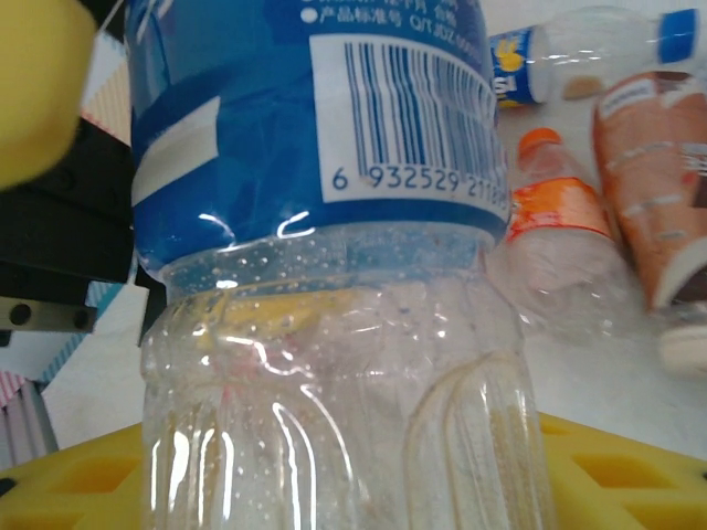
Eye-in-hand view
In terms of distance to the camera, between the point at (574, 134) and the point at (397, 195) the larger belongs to the point at (574, 134).
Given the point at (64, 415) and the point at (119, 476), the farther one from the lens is the point at (64, 415).
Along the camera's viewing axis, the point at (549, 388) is 24.6 cm out.
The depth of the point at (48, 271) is 12.8 cm.
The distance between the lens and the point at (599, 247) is 22.2 cm.
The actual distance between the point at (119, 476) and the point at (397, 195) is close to 6.3 cm.
